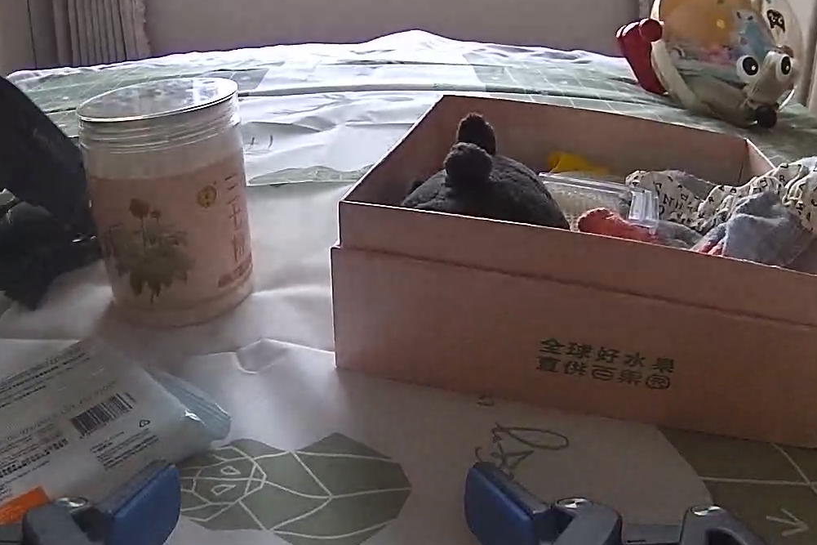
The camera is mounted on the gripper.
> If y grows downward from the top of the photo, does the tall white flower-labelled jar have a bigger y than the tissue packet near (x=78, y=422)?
no
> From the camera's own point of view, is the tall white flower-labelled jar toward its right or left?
left
